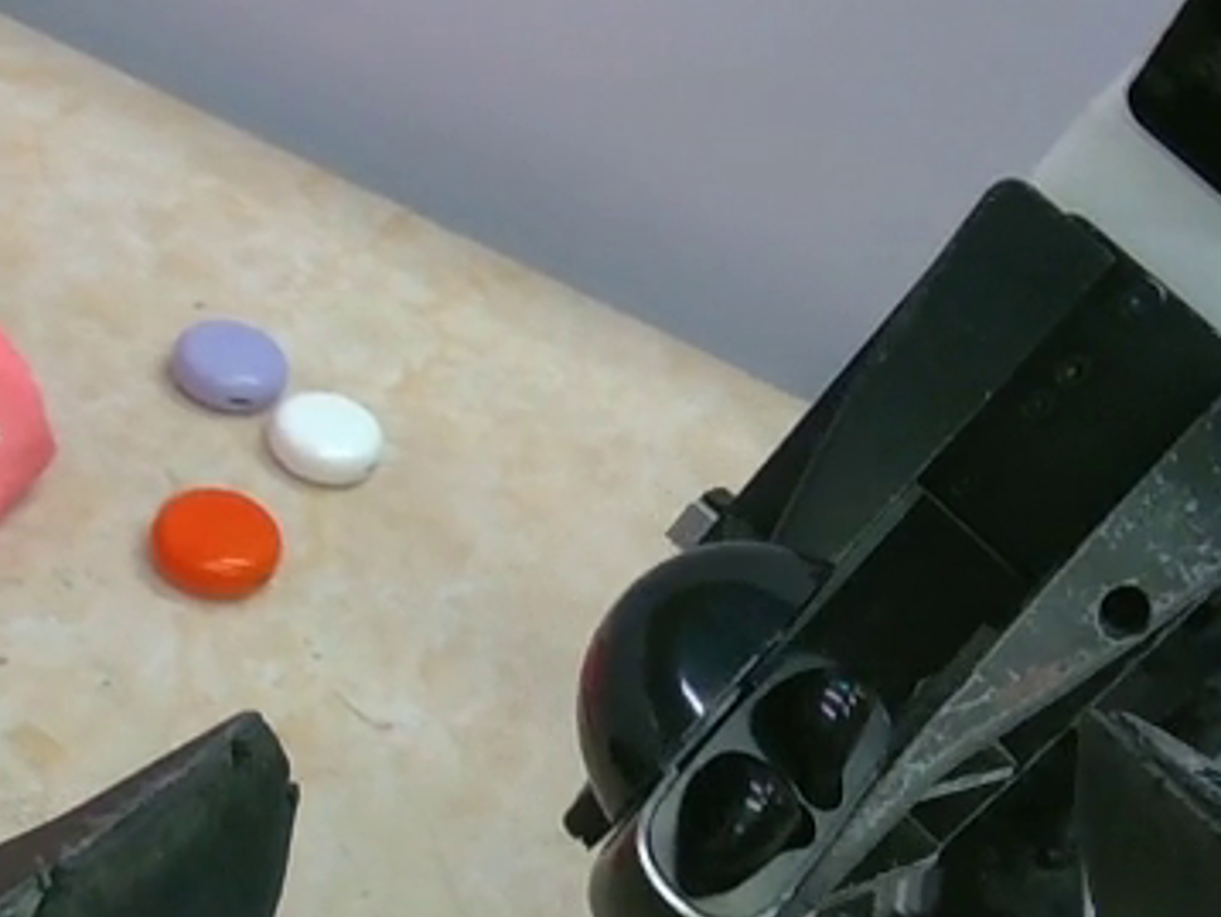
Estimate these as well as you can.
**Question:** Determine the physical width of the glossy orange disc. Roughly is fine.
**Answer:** About 47 mm.

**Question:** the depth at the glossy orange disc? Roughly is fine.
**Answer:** About 507 mm.

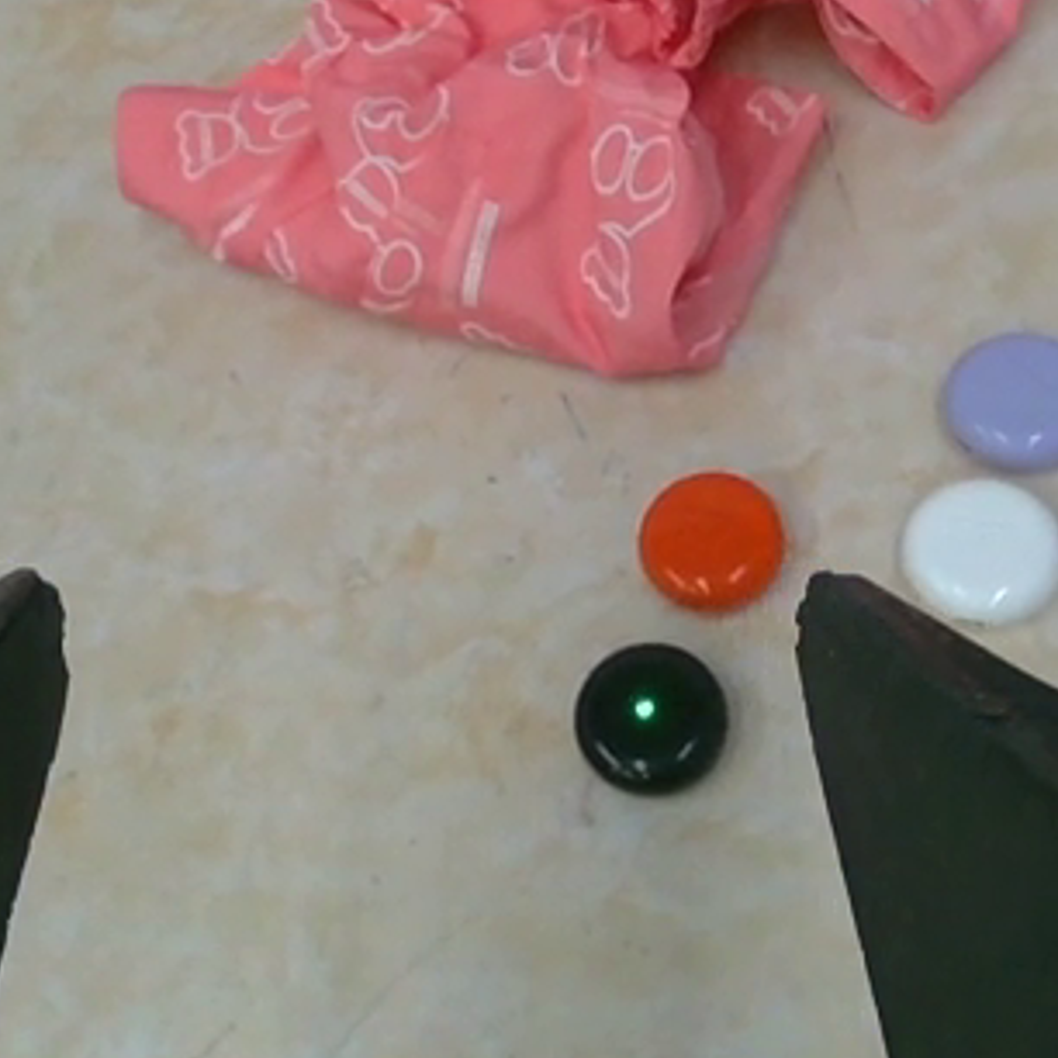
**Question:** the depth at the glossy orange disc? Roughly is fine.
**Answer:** About 452 mm.

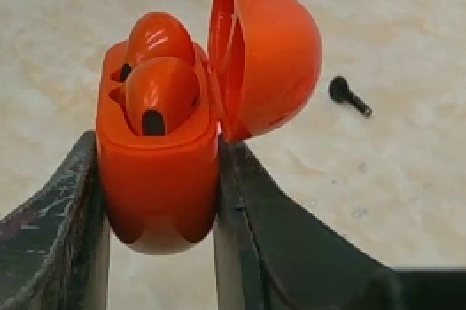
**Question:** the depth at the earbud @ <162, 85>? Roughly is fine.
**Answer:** About 117 mm.

